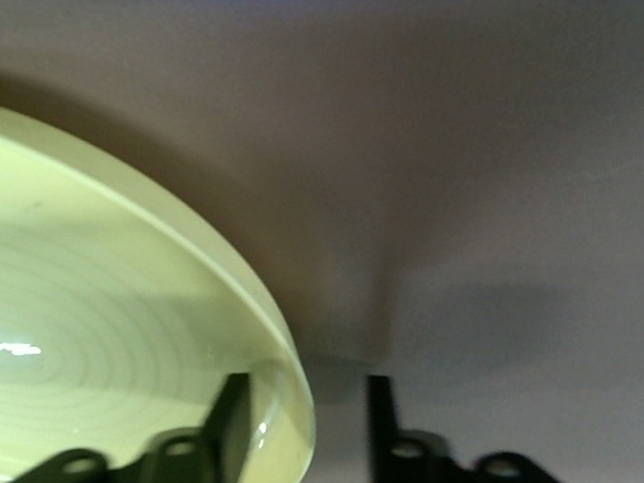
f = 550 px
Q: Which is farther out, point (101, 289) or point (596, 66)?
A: point (101, 289)
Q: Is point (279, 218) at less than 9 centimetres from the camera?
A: nope
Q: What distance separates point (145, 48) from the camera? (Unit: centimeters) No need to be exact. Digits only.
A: 10
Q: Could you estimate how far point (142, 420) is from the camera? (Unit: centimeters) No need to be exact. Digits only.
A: 18
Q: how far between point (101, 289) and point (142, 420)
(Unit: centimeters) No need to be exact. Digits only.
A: 6
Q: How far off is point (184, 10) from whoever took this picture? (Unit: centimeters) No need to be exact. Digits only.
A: 10
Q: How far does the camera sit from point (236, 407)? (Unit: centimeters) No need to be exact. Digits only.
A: 15
